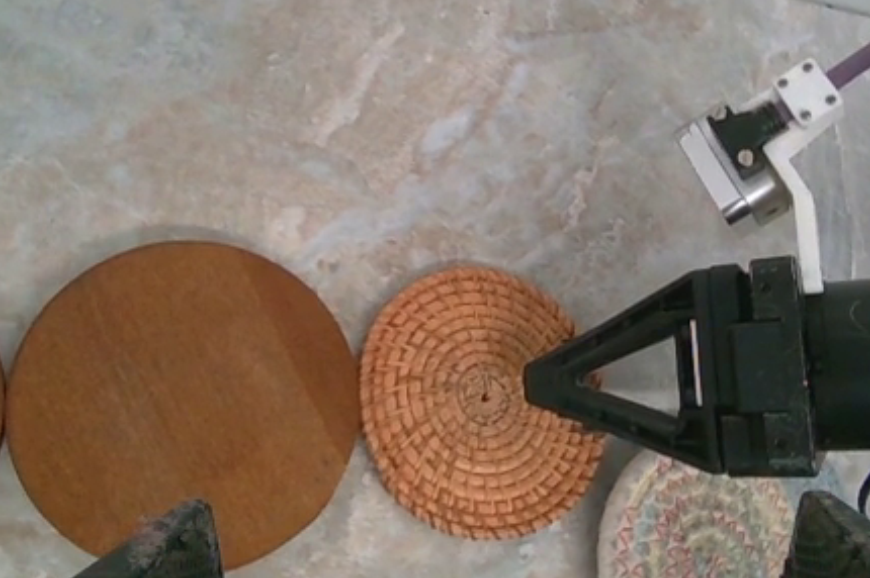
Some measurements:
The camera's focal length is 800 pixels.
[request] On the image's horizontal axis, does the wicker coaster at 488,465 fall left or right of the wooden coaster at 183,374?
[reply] Right
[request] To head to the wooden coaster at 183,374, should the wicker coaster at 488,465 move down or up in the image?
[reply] Up
